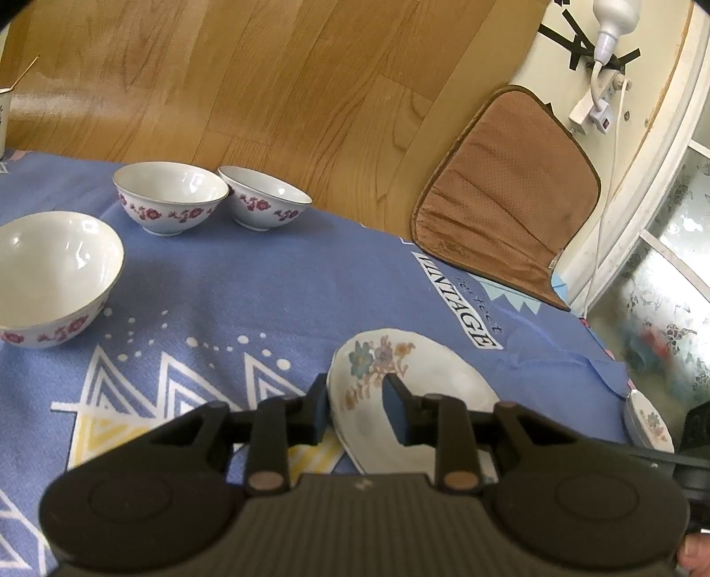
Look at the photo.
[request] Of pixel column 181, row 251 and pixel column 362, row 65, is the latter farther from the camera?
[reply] yes
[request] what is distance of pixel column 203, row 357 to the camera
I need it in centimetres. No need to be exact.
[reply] 15 centimetres
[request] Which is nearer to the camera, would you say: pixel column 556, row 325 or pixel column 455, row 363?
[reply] pixel column 455, row 363
